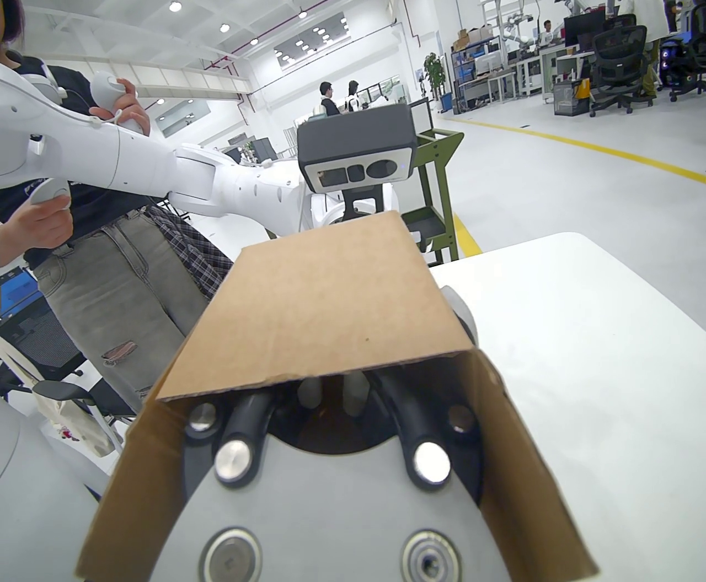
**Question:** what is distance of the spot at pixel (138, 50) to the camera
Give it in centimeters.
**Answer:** 384 cm

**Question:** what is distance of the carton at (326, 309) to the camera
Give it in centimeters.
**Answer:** 8 cm

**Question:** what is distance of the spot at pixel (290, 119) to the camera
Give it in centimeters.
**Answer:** 508 cm

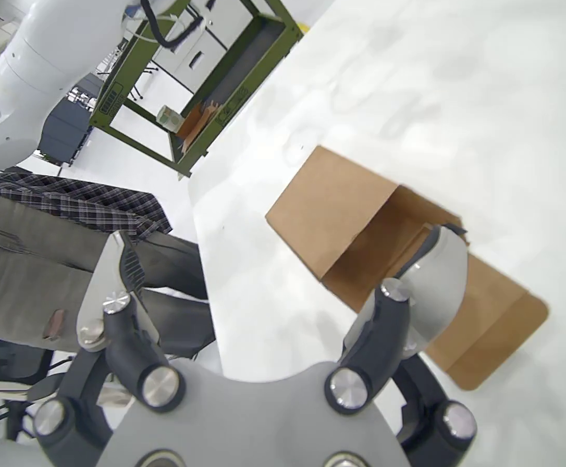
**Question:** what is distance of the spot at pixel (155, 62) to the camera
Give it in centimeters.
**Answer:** 125 cm

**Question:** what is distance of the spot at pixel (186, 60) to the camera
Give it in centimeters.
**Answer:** 129 cm

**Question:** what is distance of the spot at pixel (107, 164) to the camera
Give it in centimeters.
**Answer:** 311 cm

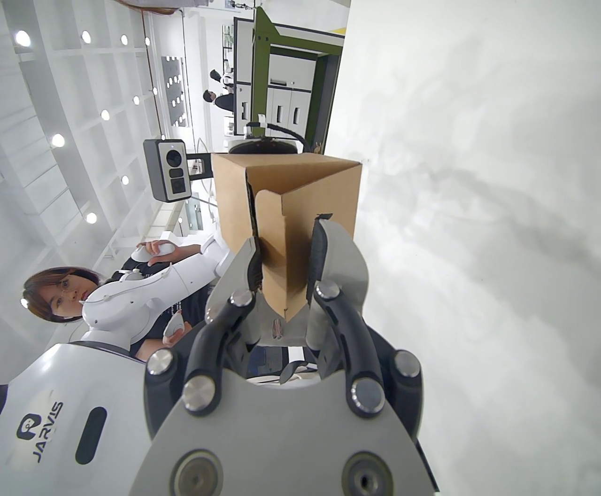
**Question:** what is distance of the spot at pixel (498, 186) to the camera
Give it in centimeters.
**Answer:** 19 cm

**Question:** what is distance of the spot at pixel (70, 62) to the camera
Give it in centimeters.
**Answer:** 359 cm

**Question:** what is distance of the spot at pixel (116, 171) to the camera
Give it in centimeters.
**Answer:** 471 cm

